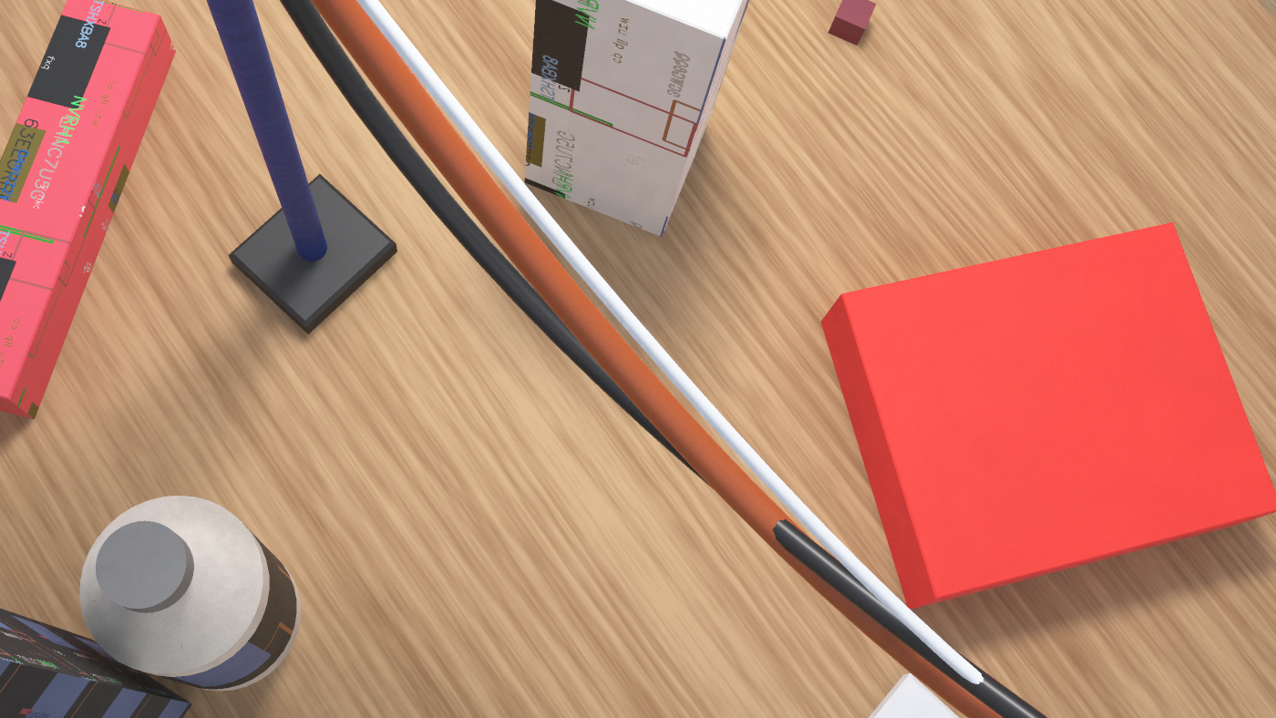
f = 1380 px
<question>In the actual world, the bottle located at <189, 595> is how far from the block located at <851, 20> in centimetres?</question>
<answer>44.5</answer>
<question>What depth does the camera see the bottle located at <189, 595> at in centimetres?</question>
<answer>49.0</answer>
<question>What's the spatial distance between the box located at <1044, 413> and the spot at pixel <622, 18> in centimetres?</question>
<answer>27.8</answer>
